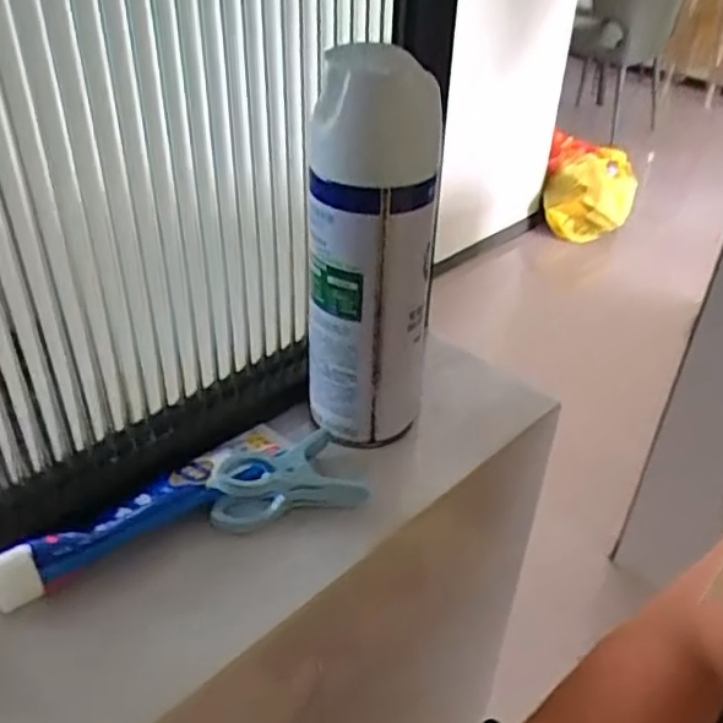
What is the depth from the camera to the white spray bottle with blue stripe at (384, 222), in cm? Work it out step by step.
Edge pixels: (373, 43), (373, 447)
Physical size across the view ≈ 22.3 cm
Apparent size = 447 - 43 = 404 px
Focal length ≈ 760 px
Distance from the camera = focal length * physical size / apparent size = 760 * 22.3 / 404 = 42.0 cm
